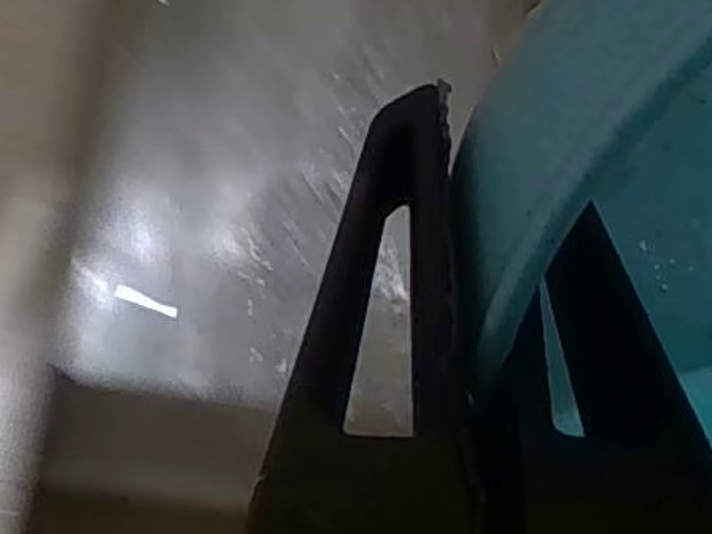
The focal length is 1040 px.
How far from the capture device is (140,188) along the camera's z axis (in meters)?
0.279

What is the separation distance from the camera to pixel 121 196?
0.276 meters

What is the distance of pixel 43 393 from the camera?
272 millimetres

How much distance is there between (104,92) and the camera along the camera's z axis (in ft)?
0.868

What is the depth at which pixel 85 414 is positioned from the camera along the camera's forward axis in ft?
0.924

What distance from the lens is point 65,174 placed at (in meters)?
0.262

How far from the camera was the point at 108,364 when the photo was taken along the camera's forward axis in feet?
0.944

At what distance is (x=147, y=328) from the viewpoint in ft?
0.950
